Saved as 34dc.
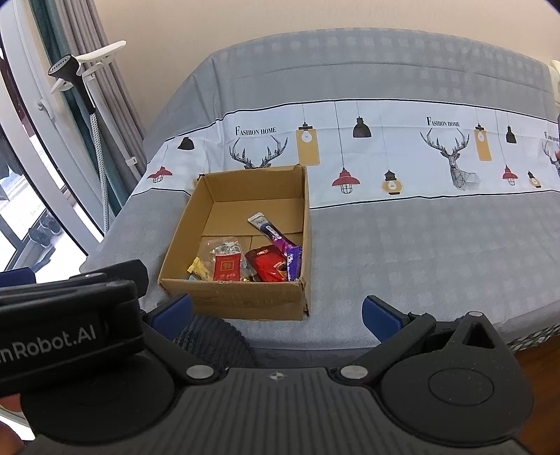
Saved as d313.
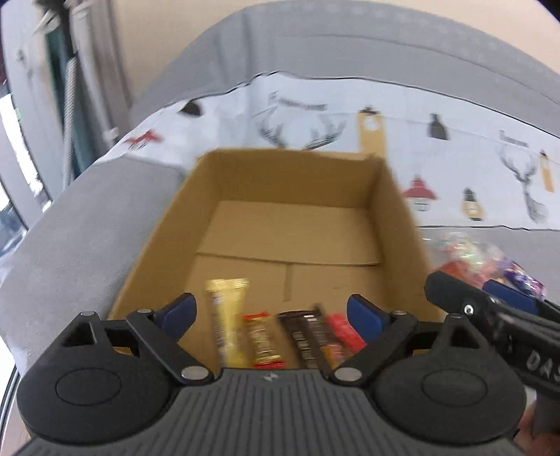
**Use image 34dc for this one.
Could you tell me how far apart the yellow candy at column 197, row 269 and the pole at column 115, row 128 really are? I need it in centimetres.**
71.0 cm.

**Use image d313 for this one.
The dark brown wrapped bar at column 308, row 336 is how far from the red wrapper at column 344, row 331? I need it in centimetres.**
4.0 cm.

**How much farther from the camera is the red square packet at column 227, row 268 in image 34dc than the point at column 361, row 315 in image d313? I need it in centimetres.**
41.8 cm.

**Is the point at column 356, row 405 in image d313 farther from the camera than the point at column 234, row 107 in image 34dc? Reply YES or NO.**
NO.

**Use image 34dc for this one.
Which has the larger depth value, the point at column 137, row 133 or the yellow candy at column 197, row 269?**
The point at column 137, row 133.

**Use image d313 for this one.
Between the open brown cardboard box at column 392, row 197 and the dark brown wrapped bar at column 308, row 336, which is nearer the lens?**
The dark brown wrapped bar.

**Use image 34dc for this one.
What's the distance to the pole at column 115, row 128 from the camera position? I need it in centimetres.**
80.7 cm.

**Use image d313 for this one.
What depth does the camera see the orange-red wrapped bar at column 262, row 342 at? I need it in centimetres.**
26.0 cm.

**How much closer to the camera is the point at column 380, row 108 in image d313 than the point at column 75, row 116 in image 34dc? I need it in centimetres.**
26.2 cm.

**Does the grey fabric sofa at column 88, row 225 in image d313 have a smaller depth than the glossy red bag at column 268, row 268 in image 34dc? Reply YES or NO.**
YES.

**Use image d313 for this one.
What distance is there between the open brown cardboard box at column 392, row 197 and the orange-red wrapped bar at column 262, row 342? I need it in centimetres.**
25.1 cm.

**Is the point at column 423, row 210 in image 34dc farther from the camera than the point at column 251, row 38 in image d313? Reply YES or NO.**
YES.

